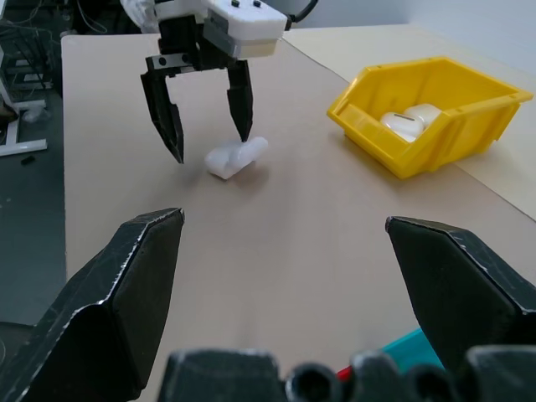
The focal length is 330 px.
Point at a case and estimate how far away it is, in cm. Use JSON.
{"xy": [238, 157], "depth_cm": 29.1}
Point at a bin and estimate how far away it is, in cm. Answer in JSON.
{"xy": [452, 100], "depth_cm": 39.3}
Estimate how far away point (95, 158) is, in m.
0.311
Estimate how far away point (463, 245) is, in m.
0.070
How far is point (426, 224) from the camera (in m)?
0.086
